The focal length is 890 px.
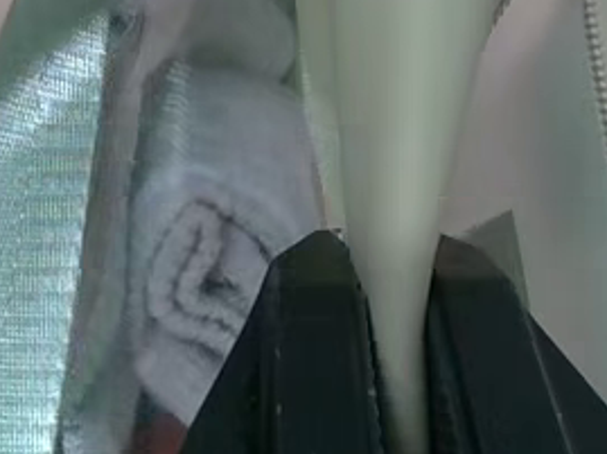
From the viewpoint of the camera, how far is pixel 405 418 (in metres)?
0.075

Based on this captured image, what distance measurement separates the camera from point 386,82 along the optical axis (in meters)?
0.084

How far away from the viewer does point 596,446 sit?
68mm

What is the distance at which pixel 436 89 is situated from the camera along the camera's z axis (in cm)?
8.3

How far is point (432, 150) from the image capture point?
0.268 ft

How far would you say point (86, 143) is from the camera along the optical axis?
0.126m

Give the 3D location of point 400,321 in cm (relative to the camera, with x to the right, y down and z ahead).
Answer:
(0.8, 0.8, 7.7)

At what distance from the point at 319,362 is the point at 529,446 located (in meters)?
0.016

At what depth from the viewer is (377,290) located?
0.079m

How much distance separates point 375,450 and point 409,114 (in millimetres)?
32

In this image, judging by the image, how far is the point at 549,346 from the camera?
2.94 inches

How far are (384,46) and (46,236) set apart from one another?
0.195 ft

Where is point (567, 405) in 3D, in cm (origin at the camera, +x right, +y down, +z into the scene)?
(2.0, 1.4, 7.0)

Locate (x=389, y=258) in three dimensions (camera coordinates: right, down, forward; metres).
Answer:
(0.007, 0.003, 0.079)

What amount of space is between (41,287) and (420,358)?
62mm

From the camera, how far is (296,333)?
7.2cm
